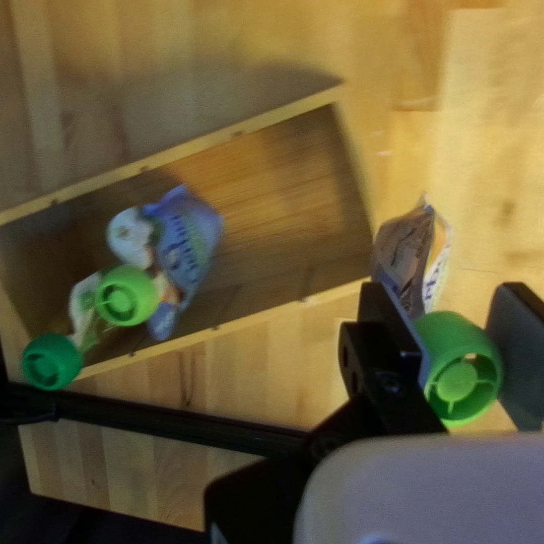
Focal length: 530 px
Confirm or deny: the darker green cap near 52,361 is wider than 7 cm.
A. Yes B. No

B

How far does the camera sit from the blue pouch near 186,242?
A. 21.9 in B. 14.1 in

B

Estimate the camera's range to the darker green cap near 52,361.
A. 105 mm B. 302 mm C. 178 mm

B

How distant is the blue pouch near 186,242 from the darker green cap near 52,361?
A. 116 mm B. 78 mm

A

